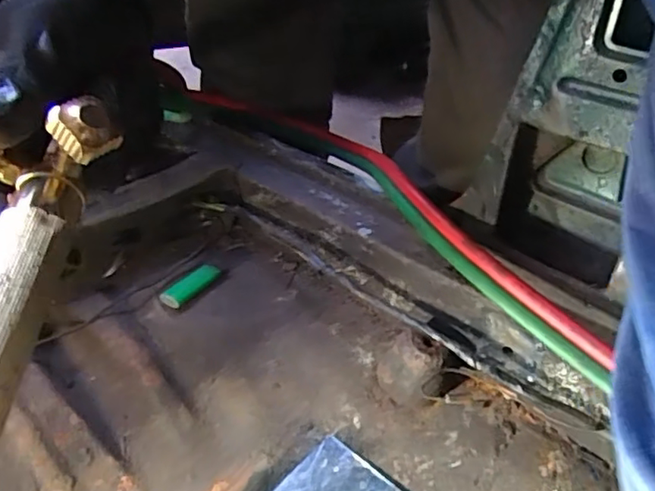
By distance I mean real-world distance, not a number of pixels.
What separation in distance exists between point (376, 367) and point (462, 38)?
29.5 centimetres

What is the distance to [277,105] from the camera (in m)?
0.720

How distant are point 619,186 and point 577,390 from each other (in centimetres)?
16.4

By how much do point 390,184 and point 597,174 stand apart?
189 millimetres

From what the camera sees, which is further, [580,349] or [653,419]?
[580,349]

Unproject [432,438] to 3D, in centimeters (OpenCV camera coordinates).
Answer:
(8.7, 16.1, 50.1)

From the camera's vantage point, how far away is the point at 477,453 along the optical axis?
487 millimetres

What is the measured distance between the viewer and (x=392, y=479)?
19.26 inches

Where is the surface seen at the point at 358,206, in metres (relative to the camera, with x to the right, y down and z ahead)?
(0.032, -0.039, 0.604)

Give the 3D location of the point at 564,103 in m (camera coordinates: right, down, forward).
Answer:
(0.163, -0.098, 0.415)

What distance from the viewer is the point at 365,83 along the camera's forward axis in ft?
5.736

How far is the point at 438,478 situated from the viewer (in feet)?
1.593

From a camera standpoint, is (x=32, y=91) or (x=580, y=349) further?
(x=580, y=349)

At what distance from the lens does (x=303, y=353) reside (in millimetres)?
556

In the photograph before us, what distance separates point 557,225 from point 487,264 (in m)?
0.101

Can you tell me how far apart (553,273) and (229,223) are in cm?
36.2

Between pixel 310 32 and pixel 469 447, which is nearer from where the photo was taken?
pixel 469 447

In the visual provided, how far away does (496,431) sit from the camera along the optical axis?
0.500 metres

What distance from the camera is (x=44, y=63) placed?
0.256 meters

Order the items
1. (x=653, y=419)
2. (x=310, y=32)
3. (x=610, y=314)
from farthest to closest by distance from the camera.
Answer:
(x=310, y=32) > (x=610, y=314) > (x=653, y=419)

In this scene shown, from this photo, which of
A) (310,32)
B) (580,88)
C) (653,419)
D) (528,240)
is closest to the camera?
(653,419)

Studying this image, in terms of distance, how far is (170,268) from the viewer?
615mm

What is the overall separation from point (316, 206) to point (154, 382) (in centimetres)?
22.9
